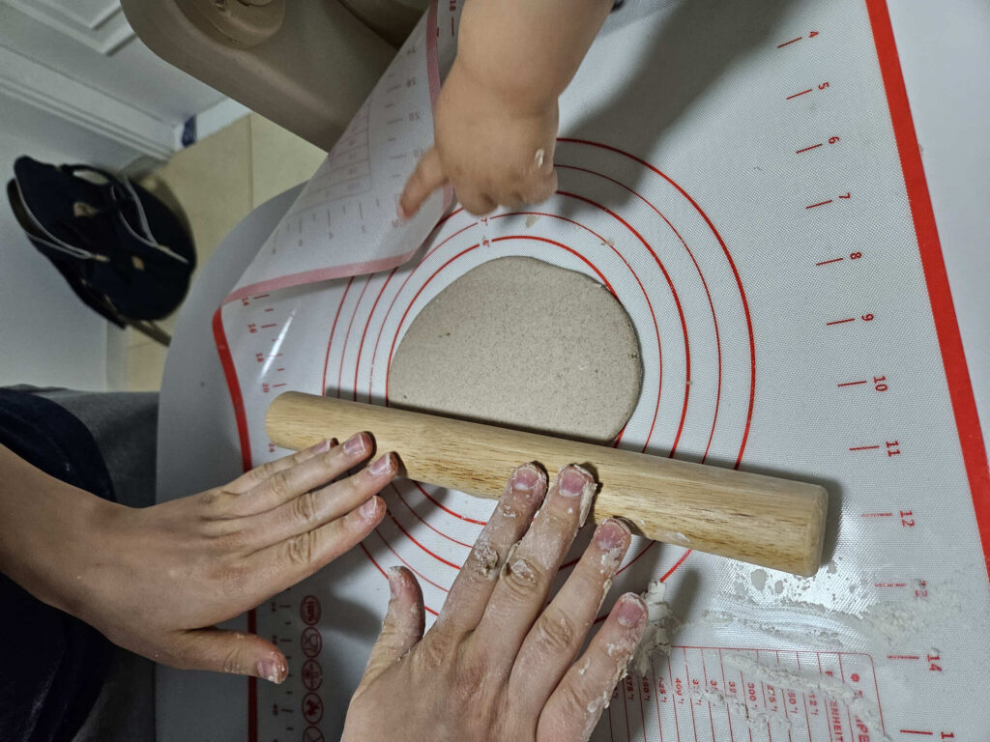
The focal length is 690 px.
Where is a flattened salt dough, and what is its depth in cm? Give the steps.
Location: (523, 353)
Edges: (400, 344), (642, 364)
Apparent span = sqrt((642 - 400)^2 + (364 - 344)^2) = 243 px
Physical span: about 10.7 cm
Depth = focal length * physical span / apparent span = 690 * 10.7 / 243 = 30.4 cm
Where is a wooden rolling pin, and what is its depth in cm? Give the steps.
Location: (622, 479)
Edges: (270, 408), (824, 534)
Apparent span = sqrt((824 - 270)^2 + (534 - 408)^2) = 568 px
Physical span: about 20.5 cm
Depth = focal length * physical span / apparent span = 690 * 20.5 / 568 = 24.9 cm
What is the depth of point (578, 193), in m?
0.316
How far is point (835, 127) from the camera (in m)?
0.259
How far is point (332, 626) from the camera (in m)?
0.349
